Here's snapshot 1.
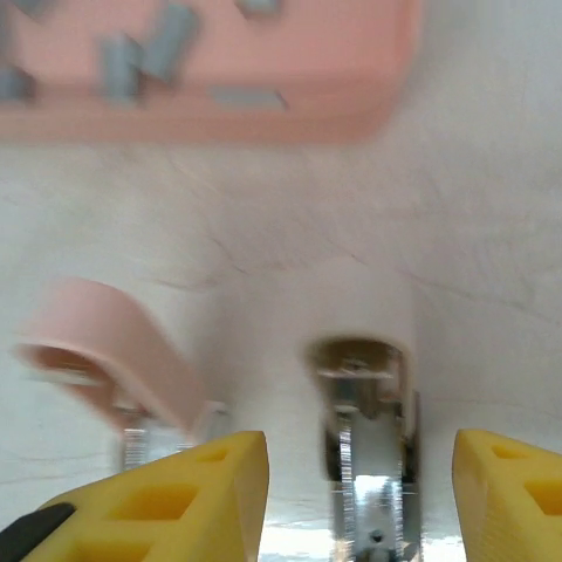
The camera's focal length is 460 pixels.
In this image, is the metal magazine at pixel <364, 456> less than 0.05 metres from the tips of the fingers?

yes

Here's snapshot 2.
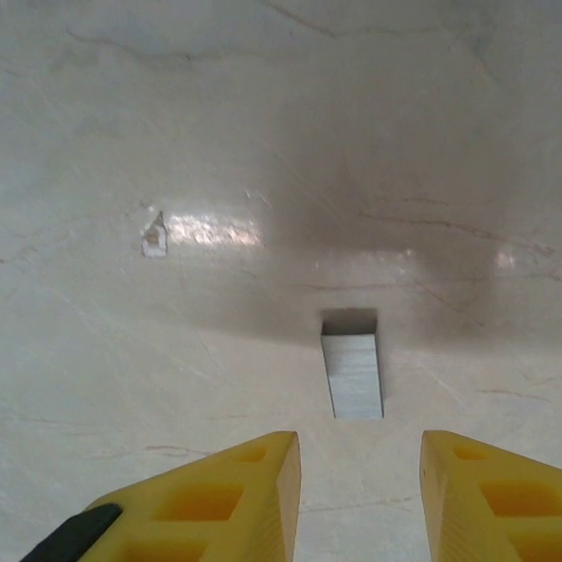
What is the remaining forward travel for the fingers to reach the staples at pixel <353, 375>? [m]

approximately 0.024 metres

